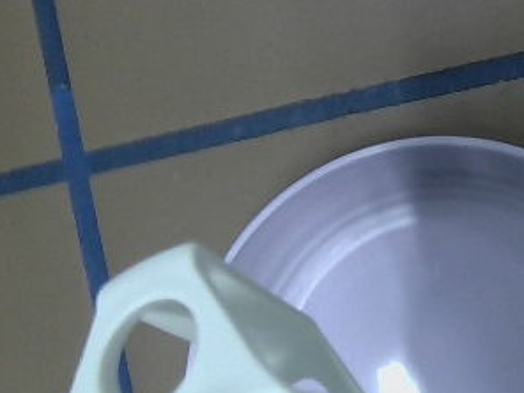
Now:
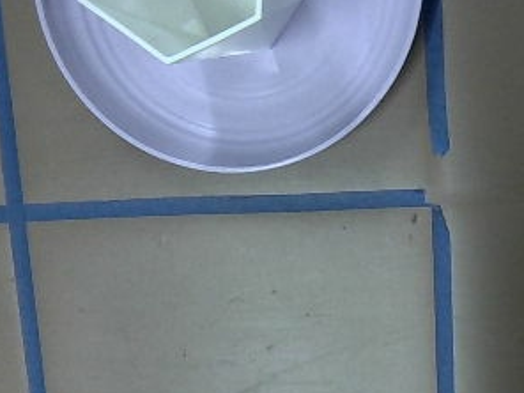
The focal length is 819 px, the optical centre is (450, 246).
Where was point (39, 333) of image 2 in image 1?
out of view
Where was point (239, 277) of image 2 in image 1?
out of view
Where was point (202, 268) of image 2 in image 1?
out of view
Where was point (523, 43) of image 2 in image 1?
out of view
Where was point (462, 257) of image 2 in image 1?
out of view
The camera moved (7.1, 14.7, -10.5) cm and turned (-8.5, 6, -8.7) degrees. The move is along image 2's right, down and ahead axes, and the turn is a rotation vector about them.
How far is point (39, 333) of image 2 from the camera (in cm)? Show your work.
In image 1: out of view, so can't triangulate
Depth: about 47.6 cm
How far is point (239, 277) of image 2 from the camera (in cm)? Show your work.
In image 1: out of view, so can't triangulate
Depth: about 46.6 cm
